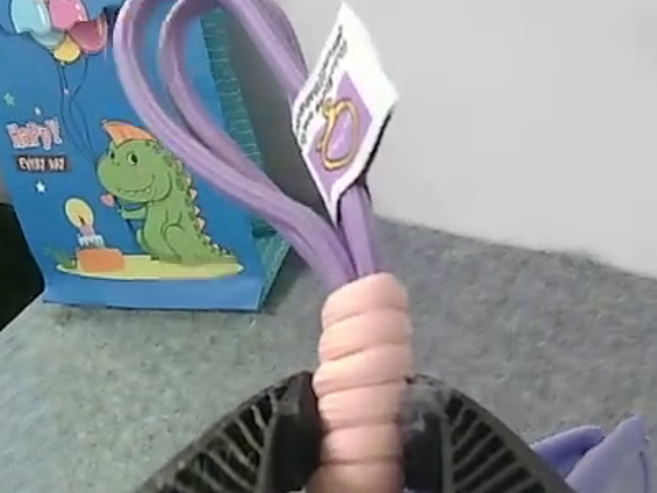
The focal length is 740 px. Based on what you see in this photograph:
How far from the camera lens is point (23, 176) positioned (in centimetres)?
48.3

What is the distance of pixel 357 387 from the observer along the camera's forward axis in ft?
0.40

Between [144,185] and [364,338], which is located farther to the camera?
[144,185]

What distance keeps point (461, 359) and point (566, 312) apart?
6.2 cm

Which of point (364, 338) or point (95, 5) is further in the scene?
point (95, 5)

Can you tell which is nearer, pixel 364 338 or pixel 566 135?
pixel 364 338

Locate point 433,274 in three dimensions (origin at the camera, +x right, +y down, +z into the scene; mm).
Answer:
(63, 17, 445)

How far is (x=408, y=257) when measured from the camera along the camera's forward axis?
462 mm

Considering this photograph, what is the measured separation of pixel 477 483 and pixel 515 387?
0.28m

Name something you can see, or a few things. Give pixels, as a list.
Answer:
- blue bag (118, 110)

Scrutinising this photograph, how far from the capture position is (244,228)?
0.45 m

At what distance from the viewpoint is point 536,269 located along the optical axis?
41.7 centimetres

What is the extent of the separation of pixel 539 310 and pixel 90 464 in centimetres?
25.1

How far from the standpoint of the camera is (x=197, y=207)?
1.488 ft

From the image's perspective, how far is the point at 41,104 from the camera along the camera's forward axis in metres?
0.45

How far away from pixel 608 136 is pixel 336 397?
0.965 ft

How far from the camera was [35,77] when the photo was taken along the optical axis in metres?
0.45

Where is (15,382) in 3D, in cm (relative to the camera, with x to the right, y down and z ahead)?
(-18.9, 8.3, 47.0)
